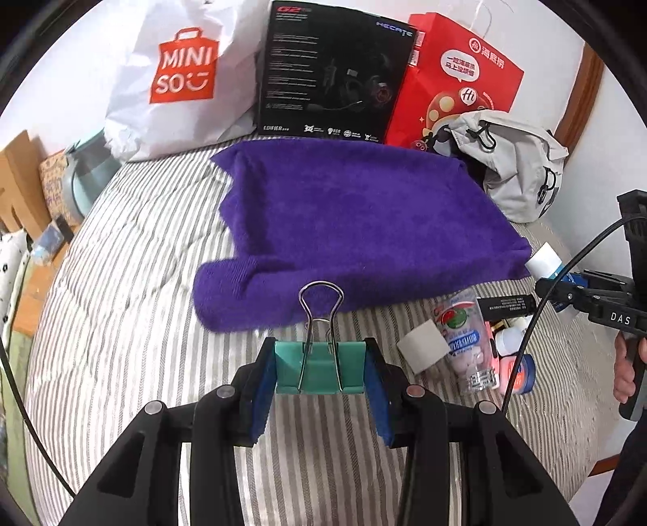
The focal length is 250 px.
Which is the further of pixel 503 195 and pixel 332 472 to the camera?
pixel 503 195

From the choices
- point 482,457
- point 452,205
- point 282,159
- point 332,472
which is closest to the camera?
point 482,457

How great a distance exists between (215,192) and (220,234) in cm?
7.0

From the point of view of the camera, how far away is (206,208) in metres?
0.23

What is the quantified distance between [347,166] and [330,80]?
14.6cm

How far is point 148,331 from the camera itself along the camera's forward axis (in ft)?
0.50

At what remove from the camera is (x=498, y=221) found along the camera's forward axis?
0.27 metres

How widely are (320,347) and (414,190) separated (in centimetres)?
27.6

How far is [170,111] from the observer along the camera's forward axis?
0.22 metres

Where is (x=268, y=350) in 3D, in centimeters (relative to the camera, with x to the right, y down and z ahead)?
(-2.3, 3.2, 10.8)

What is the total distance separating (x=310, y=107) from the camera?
31.1 cm

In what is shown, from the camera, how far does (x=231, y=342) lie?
16.2 centimetres

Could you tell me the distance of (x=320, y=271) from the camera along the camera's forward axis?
0.16m

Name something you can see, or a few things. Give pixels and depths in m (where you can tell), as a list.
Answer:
- white Miniso bag (182, 77)
- black tube (508, 304): 0.180 m
- red paper bag (457, 77)
- black headset box (336, 73): 0.265 m
- striped bedspread (134, 308): 0.160 m
- purple towel (356, 227): 0.239 m

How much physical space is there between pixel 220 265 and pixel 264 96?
30.1 cm

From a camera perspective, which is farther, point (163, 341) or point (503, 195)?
point (503, 195)

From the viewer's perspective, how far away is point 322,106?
0.31 m

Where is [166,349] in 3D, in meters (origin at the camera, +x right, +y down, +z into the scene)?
(-0.110, 0.049, 0.148)
